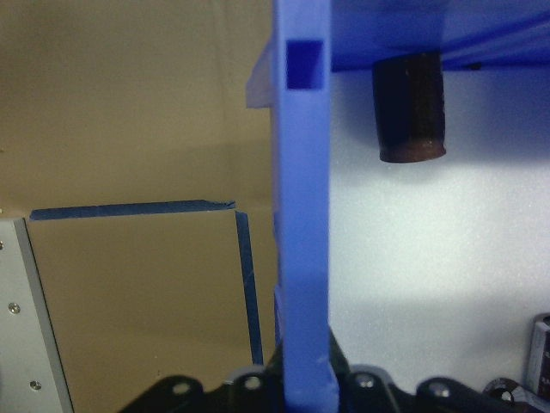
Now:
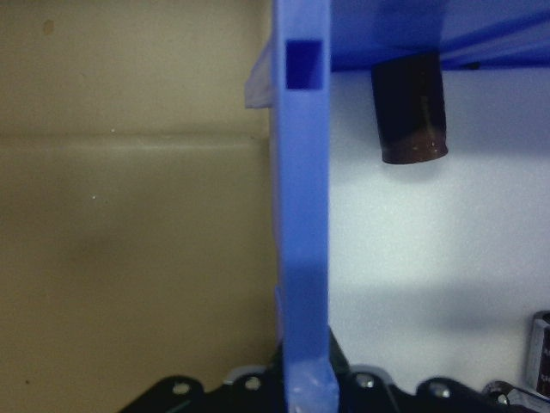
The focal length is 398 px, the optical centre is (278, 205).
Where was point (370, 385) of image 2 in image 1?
on the gripper
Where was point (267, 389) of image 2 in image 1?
on the gripper
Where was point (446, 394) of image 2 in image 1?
on the gripper
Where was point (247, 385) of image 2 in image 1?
on the gripper
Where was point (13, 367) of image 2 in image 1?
out of view
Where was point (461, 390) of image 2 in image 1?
on the gripper
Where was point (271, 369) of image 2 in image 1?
on the gripper
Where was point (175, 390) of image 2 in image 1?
on the gripper
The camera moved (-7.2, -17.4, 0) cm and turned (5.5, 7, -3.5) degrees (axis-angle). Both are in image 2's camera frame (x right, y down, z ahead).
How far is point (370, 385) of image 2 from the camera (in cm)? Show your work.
Same point in image 1: it moves with the camera, so can't triangulate
Depth by eye ≈ 11.2 cm
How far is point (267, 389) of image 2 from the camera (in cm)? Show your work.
Same point in image 1: it moves with the camera, so can't triangulate
Depth by eye ≈ 11.0 cm
